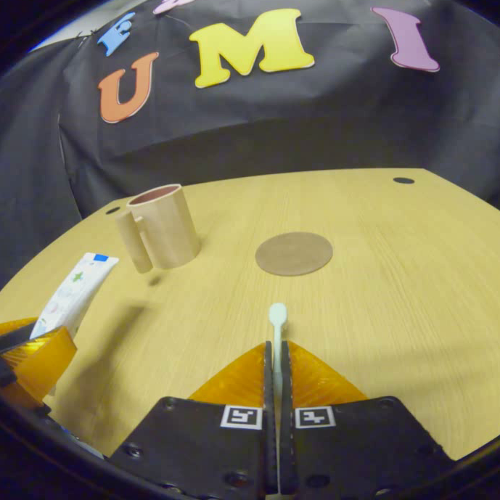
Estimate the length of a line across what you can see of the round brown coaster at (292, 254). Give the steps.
Real span ≈ 9.7 cm
Edge pixels: (255, 253), (332, 253)
Span in the image = 332 - 255 = 77 px
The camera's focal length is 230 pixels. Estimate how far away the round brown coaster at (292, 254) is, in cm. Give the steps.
Distance = focal length × real span / span in the image = 230 × 9.7 / 77 = 29.0 cm
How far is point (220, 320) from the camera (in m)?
0.206
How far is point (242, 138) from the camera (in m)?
0.605
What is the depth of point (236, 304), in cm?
22.3
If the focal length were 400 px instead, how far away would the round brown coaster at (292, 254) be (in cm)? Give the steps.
Distance = focal length × real span / span in the image = 400 × 9.7 / 77 = 50.4 cm
